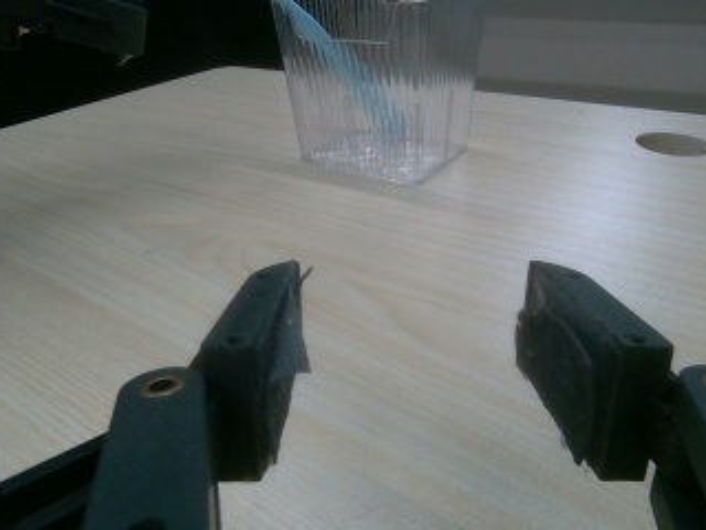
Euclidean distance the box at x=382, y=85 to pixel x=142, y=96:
35.1cm
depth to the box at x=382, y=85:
28.0cm
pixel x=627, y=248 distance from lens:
23.3cm
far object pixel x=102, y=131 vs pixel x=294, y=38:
pixel x=102, y=131
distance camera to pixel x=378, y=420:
16.1cm
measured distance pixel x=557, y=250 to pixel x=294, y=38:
20.4cm
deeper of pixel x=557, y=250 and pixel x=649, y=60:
pixel x=649, y=60
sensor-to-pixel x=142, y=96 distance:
52.2cm
